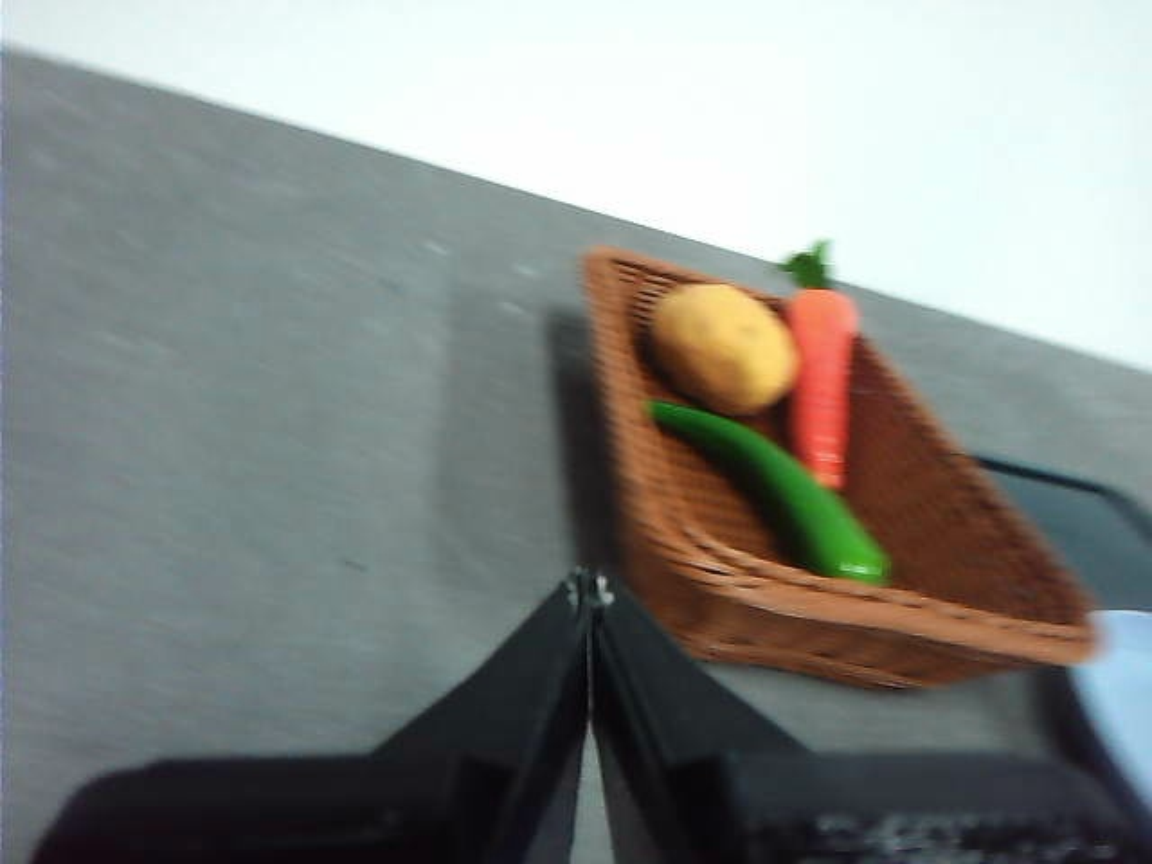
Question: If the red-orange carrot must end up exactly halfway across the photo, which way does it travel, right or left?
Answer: Left

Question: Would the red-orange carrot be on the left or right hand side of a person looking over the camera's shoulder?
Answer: Right

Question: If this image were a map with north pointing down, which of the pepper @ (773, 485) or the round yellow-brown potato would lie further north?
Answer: The pepper

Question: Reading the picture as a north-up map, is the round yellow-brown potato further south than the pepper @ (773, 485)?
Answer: No

